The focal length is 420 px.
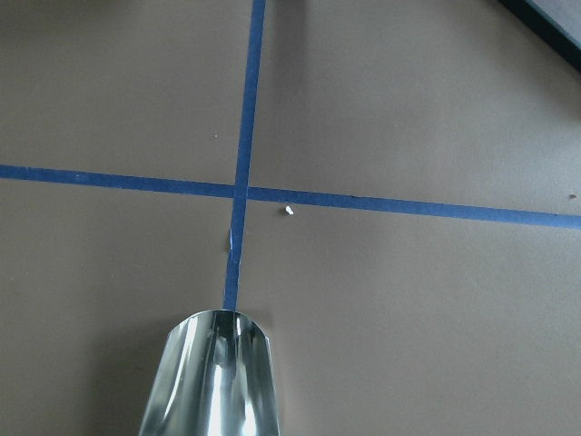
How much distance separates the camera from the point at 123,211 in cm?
31.9

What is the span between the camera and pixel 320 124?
327 mm

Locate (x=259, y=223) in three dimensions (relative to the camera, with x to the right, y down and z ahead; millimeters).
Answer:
(-25, 6, 323)

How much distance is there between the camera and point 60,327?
314 millimetres

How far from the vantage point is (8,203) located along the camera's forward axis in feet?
1.037

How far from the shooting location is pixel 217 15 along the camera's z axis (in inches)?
12.90

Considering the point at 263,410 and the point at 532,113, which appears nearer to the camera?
the point at 263,410

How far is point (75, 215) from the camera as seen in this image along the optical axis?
318 millimetres

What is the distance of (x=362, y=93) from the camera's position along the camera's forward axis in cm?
33.0

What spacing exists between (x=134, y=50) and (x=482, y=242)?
12.16 inches

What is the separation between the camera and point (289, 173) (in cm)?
32.5

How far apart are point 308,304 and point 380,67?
7.63 inches

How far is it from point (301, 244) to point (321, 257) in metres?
0.018

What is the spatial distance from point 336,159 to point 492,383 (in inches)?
8.34

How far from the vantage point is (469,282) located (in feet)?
1.073

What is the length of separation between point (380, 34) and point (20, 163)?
0.295 meters

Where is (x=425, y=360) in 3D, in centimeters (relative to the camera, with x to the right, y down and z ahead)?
(10.3, 11.1, 32.3)

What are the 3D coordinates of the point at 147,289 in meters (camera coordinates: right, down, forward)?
(-0.109, 0.055, 0.318)

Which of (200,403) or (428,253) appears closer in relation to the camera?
(200,403)

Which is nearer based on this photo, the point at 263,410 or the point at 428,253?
the point at 263,410

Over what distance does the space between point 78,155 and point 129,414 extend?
19.9cm
